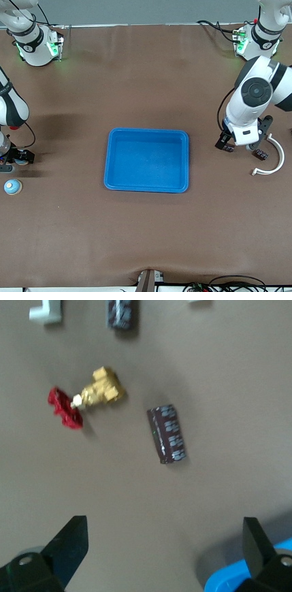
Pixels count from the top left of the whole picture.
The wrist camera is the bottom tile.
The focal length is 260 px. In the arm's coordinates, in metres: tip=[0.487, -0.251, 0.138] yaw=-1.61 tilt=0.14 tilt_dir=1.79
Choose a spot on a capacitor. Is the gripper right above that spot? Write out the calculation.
Capacitor: at (168, 434)
Where the gripper would land: (190, 469)
Offset right in the image ≈ -0.020 m
Offset up in the image ≈ 0.044 m
Image right, in the arm's axes = (cos(yaw), sin(yaw)) = (cos(-1.61), sin(-1.61)) = (-0.039, -0.999)
Image up, in the arm's axes = (-sin(yaw), cos(yaw)) = (0.999, -0.039)
Move = offset right × image right + offset up × image up = -0.020 × (-0.039, -0.999) + 0.044 × (0.999, -0.039) = (0.045, 0.018) m
Target = tip + move = (0.487, -0.251) + (0.045, 0.018) = (0.532, -0.233) m
Length of the move = √(0.045² + 0.018²) = 0.048 m
Lined up (within 0.02 m)? 0.048 ≥ 0.02, so no
